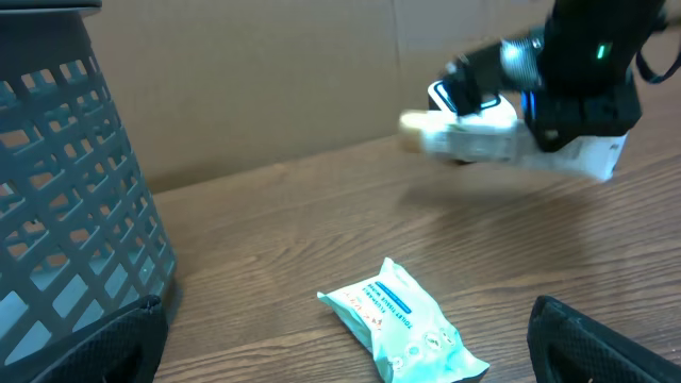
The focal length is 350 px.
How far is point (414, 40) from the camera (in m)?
0.558
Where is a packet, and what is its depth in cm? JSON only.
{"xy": [386, 309], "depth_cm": 26.0}
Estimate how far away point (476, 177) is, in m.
0.446
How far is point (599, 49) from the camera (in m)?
0.211
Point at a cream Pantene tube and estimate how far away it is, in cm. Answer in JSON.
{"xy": [487, 137], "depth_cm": 33.8}
